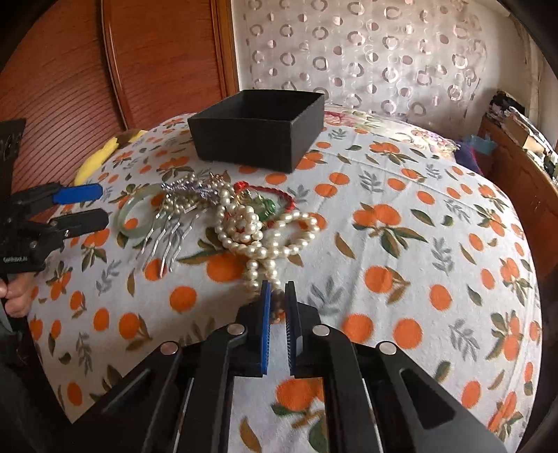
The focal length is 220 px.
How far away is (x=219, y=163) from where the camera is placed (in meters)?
0.23

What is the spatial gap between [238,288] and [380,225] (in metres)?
0.12

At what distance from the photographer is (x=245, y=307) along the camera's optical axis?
0.315ft

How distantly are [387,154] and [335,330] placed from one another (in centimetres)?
24.2

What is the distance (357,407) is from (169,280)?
142mm

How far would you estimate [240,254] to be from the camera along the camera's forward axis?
150 millimetres

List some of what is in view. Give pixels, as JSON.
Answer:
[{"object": "pearl necklace", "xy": [258, 237]}]

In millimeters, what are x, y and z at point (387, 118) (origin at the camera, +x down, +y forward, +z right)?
(-699, 1027, 656)

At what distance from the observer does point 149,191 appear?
0.21 meters

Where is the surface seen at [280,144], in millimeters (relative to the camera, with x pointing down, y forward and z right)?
(-84, 186, 2)

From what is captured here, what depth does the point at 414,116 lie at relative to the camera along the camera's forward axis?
1.45 m

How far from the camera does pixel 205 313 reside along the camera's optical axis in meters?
0.12

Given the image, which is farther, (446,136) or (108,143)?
(446,136)

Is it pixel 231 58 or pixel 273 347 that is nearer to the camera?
pixel 273 347

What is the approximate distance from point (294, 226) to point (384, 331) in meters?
0.10

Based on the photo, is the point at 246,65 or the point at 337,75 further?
the point at 246,65

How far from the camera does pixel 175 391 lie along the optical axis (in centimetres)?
5.3

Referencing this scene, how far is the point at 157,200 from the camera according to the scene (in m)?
0.20
